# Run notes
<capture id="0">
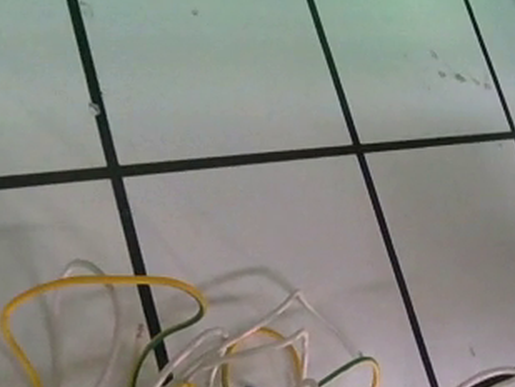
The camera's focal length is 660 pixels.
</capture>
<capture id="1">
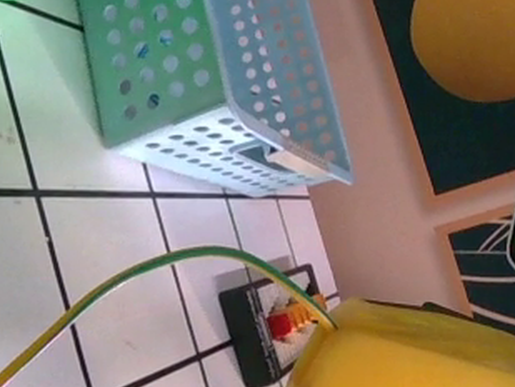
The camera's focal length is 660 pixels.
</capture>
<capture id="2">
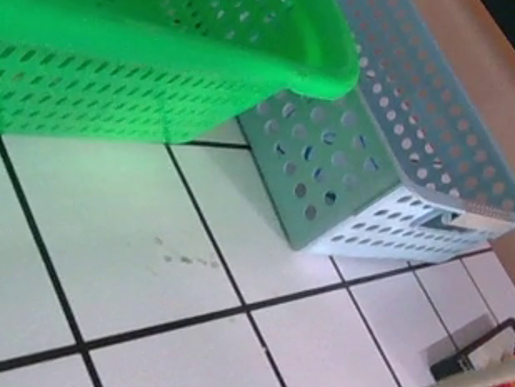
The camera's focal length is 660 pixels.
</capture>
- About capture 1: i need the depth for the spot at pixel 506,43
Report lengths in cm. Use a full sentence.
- The range from the camera to the spot at pixel 506,43 is 66.8 centimeters.
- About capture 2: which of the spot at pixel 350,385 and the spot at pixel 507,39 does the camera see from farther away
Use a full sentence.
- Out of the spot at pixel 350,385 and the spot at pixel 507,39, the one further from the camera is the spot at pixel 507,39.
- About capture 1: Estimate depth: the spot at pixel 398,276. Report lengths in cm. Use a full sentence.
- The spot at pixel 398,276 has a depth from the camera of 69.9 centimeters.
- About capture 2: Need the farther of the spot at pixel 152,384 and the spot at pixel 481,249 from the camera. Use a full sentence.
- Looking at the spot at pixel 152,384 and the spot at pixel 481,249, the one further back is the spot at pixel 481,249.
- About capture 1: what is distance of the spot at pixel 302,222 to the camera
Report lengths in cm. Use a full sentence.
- Seen from the camera, the spot at pixel 302,222 lies at a depth of 62.5 centimeters.
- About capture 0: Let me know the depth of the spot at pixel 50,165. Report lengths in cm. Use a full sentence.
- The range from the camera to the spot at pixel 50,165 is 19.3 centimeters.
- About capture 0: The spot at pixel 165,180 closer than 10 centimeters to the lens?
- no
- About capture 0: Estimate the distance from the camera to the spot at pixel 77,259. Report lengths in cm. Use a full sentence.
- The depth of the spot at pixel 77,259 is 18.7 centimeters.
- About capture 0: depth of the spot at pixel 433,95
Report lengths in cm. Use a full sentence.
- Along the camera's viewing axis, the spot at pixel 433,95 is 29.1 centimeters out.
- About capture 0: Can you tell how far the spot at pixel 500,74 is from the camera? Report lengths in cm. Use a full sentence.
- The distance between the lens and the spot at pixel 500,74 is 32.3 centimeters.
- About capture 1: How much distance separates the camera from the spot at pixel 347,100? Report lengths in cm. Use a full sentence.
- The spot at pixel 347,100 sits 72.7 centimeters from the camera.
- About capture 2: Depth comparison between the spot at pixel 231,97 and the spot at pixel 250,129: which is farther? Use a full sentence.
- Comparing the spot at pixel 231,97 with the spot at pixel 250,129, the object at greater depth is the spot at pixel 250,129.
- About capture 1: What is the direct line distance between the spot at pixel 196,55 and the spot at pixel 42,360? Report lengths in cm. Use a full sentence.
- Measured point to point, the spot at pixel 196,55 and the spot at pixel 42,360 are 16.6 centimeters apart.
